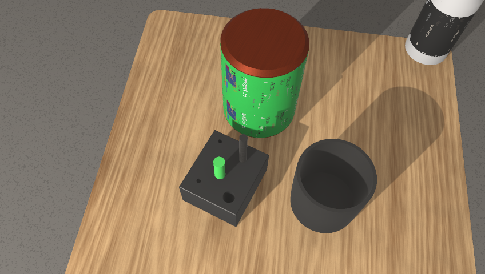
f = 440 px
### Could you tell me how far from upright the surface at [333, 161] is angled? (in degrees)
roughly 2 deg

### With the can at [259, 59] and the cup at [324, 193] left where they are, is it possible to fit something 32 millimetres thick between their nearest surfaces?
yes

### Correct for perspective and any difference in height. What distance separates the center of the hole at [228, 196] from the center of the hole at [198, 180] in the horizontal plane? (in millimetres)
roughly 30 millimetres

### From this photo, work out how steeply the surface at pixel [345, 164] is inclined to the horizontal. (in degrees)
roughly 88 deg

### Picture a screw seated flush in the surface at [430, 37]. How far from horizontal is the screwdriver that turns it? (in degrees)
roughly 0 deg

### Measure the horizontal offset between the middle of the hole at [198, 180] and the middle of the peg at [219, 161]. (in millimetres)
roughly 19 millimetres

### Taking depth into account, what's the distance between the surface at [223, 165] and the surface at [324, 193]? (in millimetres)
roughly 108 millimetres

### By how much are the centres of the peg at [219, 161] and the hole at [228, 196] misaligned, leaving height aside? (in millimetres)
roughly 23 millimetres

